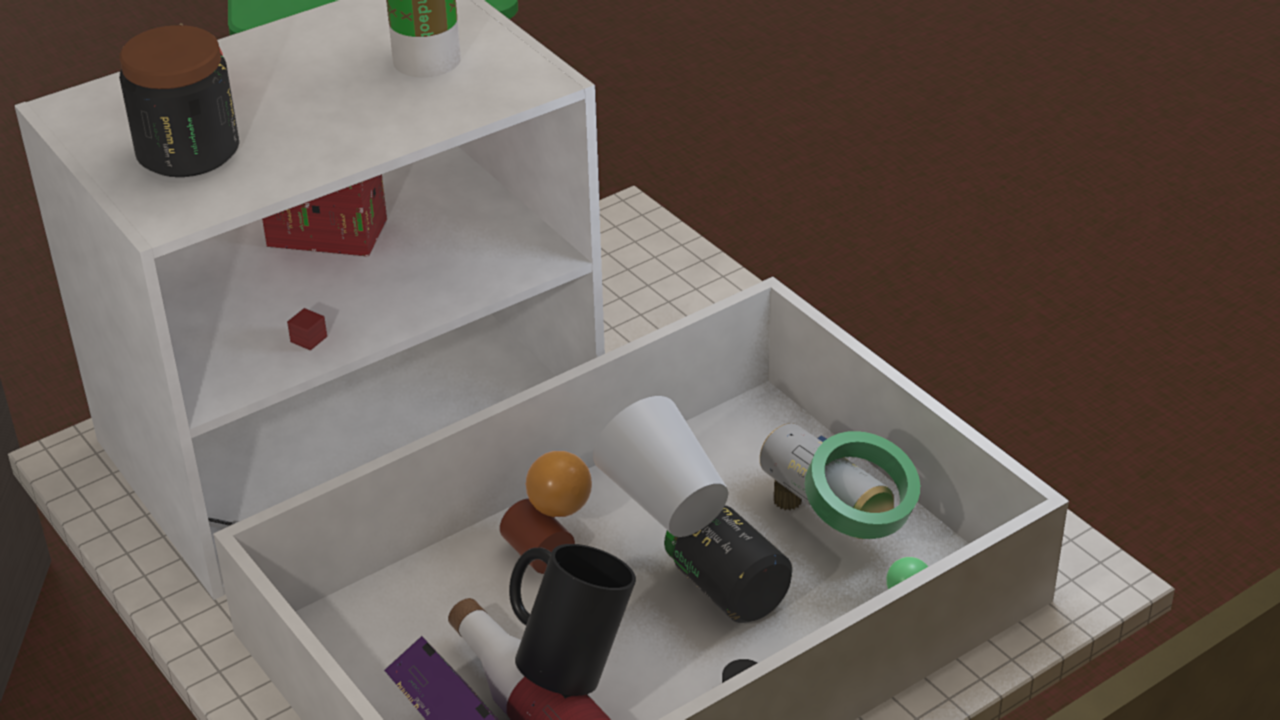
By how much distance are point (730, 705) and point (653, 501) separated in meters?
0.231

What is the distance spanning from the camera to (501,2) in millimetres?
3101

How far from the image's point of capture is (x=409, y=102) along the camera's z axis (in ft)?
5.720

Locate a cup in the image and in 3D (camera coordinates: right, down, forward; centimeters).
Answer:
(661, 465), at (1.8, 9.0, 173.7)

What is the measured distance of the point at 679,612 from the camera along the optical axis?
1.790 meters

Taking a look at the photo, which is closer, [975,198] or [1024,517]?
[1024,517]

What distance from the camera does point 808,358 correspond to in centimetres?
195.7

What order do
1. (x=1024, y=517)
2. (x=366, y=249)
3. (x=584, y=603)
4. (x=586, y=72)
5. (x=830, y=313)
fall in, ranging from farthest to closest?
(x=586, y=72) > (x=830, y=313) > (x=366, y=249) > (x=1024, y=517) > (x=584, y=603)

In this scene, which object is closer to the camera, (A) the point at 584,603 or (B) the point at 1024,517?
(A) the point at 584,603

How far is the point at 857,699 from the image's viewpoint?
5.510 ft

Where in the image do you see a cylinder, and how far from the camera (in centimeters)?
(532, 531), 181.1 centimeters

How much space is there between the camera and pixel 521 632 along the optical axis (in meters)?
1.775

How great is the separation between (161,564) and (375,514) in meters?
0.216

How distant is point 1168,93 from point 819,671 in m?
2.380

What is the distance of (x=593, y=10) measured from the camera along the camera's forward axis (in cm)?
401.1

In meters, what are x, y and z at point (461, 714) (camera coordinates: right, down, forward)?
(-0.139, 0.275, 1.582)

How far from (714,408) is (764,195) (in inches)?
60.38

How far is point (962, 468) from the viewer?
181.2 centimetres

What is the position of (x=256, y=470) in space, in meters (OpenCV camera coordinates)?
(-0.365, 0.105, 1.937)
